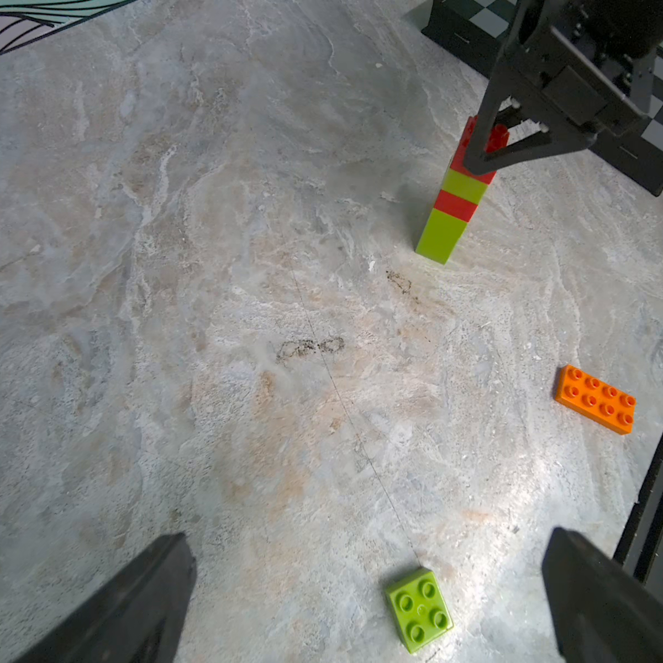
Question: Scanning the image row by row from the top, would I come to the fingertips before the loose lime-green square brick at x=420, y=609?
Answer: yes

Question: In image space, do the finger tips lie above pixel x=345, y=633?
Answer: yes

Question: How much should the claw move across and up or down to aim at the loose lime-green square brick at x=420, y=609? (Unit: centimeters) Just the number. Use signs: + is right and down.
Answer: (3.5, 17.0)

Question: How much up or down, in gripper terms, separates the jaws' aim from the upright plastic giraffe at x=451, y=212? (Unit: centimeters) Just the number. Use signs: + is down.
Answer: -3.6

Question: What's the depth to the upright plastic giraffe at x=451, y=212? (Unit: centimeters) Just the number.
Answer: 30.1

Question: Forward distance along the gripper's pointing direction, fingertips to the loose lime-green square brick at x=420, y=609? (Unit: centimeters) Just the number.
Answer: 8.0

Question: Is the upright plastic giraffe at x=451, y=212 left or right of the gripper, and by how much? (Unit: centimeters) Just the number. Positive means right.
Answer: 6.9

